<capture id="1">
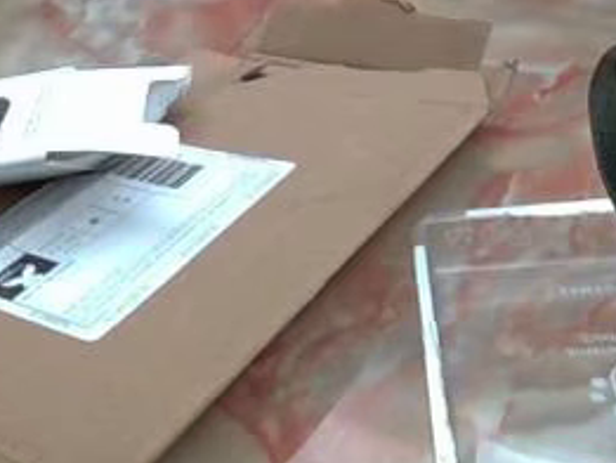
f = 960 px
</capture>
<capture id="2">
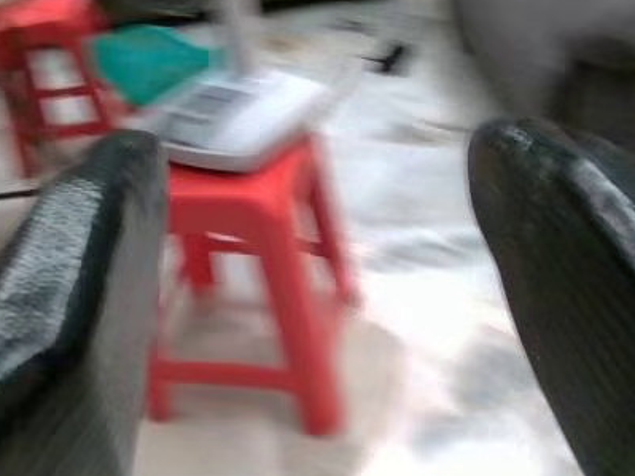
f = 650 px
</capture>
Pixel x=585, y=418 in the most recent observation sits 75 mm from the camera.
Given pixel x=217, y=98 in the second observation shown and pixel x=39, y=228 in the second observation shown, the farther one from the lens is pixel x=217, y=98 in the second observation shown.
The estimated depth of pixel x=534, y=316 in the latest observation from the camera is 83 mm.
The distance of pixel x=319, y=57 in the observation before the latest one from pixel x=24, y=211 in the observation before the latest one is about 148 mm.
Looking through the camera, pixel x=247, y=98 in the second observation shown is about 922 mm away.
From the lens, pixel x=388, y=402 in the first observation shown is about 251 mm away.
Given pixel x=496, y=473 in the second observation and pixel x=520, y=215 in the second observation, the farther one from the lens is pixel x=496, y=473 in the second observation.
